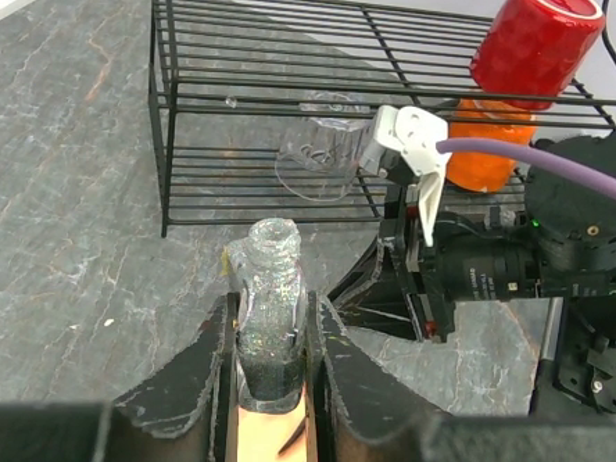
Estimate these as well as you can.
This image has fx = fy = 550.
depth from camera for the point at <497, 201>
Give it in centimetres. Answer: Its depth is about 63.2 centimetres.
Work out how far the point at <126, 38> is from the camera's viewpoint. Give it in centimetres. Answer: The depth is 66.6 centimetres.
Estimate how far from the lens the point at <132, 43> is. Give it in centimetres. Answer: Approximately 66.3 centimetres.
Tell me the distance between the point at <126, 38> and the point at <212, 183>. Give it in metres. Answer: Just about 0.257 metres.
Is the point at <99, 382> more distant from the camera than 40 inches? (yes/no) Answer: no
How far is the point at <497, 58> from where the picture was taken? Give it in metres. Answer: It's about 0.496 metres away.
